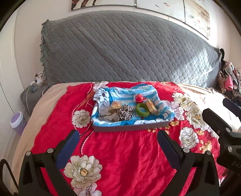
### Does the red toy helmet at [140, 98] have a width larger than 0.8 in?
Yep.

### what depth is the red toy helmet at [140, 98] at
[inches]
About 17.1 in.

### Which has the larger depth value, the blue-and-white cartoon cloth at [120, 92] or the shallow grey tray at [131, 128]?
The blue-and-white cartoon cloth.

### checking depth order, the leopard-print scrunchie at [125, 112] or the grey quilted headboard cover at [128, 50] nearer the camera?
The leopard-print scrunchie.

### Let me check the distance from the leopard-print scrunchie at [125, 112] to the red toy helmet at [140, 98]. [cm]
About 13.2 cm.

